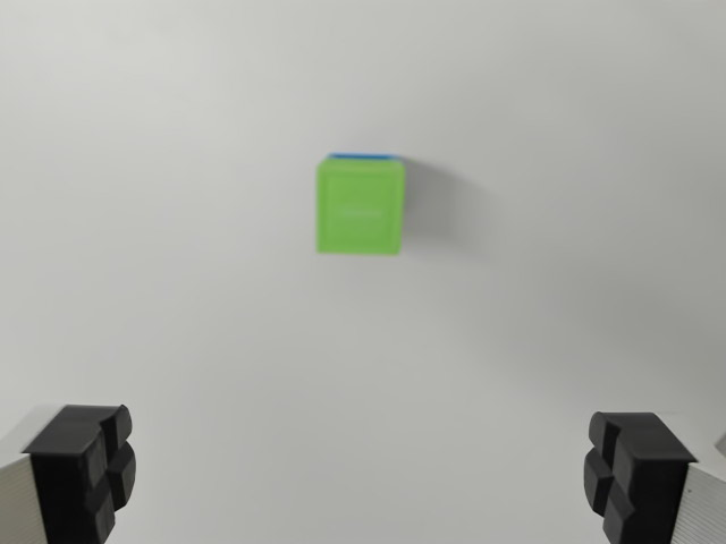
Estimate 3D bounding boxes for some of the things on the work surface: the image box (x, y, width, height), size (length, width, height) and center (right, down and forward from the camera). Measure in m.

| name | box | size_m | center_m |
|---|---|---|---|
| green cube | [318, 155, 87, 100] | [0.057, 0.053, 0.107] | [-0.001, -0.053, 0.406] |

